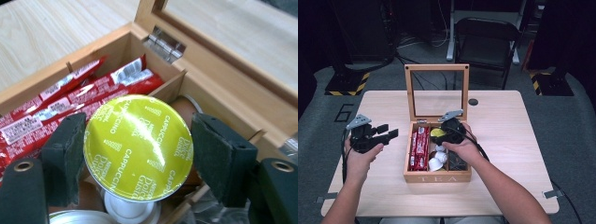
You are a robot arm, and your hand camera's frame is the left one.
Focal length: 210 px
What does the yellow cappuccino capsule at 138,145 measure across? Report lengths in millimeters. 45 millimeters.
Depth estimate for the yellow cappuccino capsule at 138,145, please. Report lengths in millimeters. 82 millimeters.
